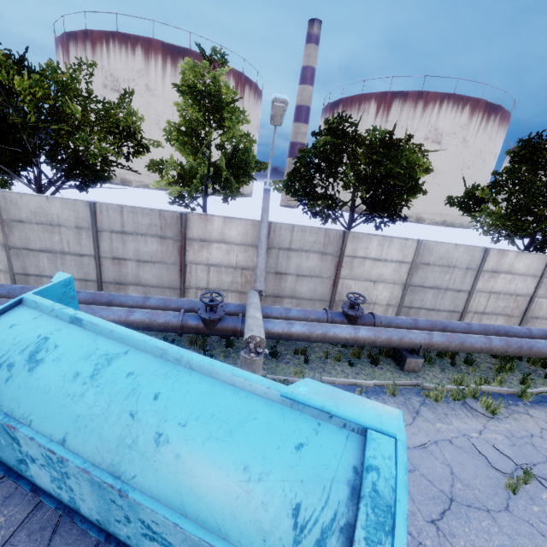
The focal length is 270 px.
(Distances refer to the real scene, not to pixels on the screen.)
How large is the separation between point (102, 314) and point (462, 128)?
286ft

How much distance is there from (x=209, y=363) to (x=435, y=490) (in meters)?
5.12

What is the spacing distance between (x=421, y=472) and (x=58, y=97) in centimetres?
1484

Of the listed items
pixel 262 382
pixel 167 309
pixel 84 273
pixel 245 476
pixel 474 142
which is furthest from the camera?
pixel 474 142

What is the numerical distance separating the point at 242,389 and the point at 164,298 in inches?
236

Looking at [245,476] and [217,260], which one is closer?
[245,476]

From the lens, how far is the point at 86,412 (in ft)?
10.0

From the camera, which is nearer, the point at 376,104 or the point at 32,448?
the point at 32,448

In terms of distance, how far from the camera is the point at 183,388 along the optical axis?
3.16m

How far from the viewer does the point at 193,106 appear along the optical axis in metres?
13.1

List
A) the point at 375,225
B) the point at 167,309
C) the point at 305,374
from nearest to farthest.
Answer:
the point at 305,374, the point at 167,309, the point at 375,225

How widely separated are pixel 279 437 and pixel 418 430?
5.37 m

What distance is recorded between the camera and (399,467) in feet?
8.00

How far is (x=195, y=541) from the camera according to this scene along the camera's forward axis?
261cm

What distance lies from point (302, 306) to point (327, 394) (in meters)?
7.84

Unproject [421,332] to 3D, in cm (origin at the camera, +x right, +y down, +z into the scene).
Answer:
(458, 181, 845)

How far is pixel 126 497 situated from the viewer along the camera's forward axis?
104 inches

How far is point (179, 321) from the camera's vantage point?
7.35 m

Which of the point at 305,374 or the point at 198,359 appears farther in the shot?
the point at 305,374

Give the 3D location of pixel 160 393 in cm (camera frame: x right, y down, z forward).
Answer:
(-129, 137, 312)

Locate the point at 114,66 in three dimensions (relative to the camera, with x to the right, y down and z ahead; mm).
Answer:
(-34240, -44521, 58750)

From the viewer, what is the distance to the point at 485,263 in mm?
10977

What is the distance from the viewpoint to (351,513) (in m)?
2.31
